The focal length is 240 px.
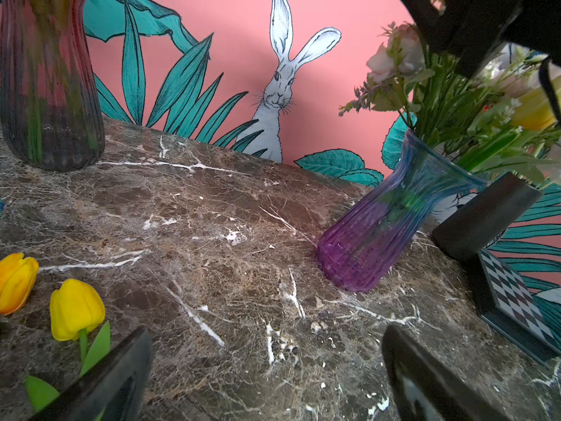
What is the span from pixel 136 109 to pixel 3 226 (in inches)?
12.03

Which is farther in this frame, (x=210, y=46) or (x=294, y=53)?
(x=294, y=53)

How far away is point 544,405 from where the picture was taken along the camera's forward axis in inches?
16.04

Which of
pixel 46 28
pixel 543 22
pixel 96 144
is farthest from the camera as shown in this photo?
pixel 96 144

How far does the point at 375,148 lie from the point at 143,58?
611mm

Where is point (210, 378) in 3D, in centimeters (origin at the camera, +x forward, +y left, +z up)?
(22.0, 6.6, -14.6)

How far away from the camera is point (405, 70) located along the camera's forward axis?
0.23m

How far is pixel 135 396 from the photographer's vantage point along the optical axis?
83 millimetres

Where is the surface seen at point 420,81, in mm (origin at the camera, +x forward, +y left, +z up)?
(247, -141, 124)

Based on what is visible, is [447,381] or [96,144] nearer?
[447,381]

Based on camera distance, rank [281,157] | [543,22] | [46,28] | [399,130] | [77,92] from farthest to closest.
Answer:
1. [399,130]
2. [281,157]
3. [77,92]
4. [46,28]
5. [543,22]

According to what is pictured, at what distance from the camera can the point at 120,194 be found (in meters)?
0.31

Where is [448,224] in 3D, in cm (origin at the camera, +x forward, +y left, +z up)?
(63.8, -42.9, -3.1)

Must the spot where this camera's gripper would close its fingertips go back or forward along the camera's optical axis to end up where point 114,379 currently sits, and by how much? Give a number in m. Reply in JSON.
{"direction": "back", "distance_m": 0.025}

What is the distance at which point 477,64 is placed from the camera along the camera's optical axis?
0.16m

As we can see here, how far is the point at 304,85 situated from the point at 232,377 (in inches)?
20.33

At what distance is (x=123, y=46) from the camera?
379 millimetres

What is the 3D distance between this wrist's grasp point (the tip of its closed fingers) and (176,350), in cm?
17.3

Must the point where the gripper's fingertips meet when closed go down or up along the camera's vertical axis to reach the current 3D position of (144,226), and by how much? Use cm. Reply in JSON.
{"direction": "up", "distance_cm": 2.9}

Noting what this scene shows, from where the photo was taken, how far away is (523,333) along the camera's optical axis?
0.48 m

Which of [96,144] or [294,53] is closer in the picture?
[96,144]

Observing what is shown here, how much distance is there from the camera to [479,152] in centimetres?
25.7

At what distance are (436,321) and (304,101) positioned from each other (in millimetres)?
485

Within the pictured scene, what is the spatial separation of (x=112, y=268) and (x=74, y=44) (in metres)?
0.23

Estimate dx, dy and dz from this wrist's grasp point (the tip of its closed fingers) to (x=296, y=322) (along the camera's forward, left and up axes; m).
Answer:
(0.206, -0.025, -0.083)

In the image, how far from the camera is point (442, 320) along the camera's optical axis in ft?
1.45

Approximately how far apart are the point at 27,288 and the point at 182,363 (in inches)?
5.57
